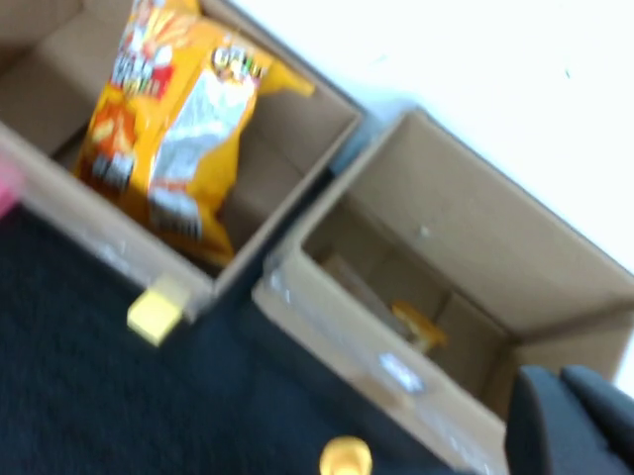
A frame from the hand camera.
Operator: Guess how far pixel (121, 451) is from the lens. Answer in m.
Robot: around 0.529 m
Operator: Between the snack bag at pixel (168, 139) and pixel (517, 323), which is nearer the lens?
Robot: the snack bag at pixel (168, 139)
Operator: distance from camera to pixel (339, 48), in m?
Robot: around 0.542 m
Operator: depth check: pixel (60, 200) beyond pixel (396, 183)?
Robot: no
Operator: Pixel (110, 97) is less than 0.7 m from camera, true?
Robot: yes
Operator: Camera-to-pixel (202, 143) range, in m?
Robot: around 0.519 m
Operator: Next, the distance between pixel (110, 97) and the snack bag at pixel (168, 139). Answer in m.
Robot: around 0.062 m
